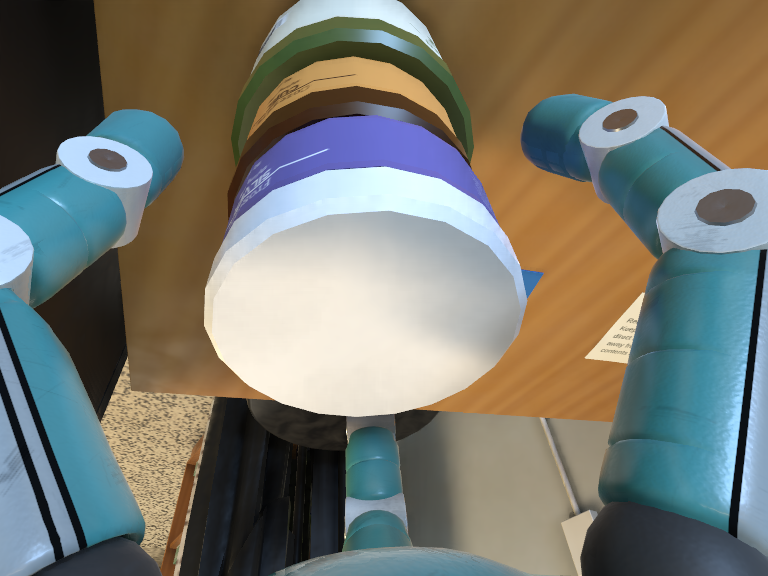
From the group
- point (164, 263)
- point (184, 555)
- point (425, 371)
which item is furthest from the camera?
point (184, 555)

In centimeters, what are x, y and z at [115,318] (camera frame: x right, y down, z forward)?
(-20.3, 2.3, 34.8)

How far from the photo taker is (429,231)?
0.282ft

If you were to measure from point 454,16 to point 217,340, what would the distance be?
170 mm

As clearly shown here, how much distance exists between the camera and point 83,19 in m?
0.22

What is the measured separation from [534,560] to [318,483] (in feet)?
1.49

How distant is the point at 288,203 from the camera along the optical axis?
85mm

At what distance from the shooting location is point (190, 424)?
191.0cm

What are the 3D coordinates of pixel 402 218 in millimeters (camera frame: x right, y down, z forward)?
(3, -13, 84)

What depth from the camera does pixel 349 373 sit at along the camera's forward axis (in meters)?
0.12

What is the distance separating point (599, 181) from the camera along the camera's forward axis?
0.09 metres

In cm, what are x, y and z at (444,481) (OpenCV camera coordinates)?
(13.8, 44.2, 104.9)

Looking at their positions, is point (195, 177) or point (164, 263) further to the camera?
point (164, 263)

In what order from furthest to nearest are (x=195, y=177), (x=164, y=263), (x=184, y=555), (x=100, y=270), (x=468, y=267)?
1. (x=184, y=555)
2. (x=100, y=270)
3. (x=164, y=263)
4. (x=195, y=177)
5. (x=468, y=267)

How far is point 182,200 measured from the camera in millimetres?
246

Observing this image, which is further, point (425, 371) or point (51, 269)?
point (425, 371)

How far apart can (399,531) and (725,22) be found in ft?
0.81

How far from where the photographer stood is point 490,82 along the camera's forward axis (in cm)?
21.4

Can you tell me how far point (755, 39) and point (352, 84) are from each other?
20.7cm

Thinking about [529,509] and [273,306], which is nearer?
[273,306]

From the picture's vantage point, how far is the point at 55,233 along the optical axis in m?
0.07

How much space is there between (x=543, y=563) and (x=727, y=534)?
2.912 ft
